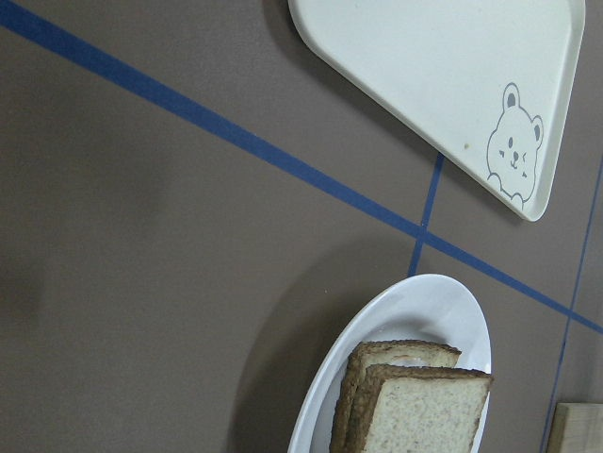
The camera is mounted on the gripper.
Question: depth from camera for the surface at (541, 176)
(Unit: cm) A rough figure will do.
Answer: Looks like 47 cm.

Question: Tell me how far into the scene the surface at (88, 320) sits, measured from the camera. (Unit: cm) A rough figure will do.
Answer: Around 19 cm.

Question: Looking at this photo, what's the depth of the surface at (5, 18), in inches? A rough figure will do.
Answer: It's roughly 6 in from the lens.

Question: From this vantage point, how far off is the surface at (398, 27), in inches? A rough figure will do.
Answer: Looks like 12 in.

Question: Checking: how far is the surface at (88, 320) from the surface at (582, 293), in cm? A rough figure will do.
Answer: approx 66 cm

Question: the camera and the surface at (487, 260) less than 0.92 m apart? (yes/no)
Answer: Yes.

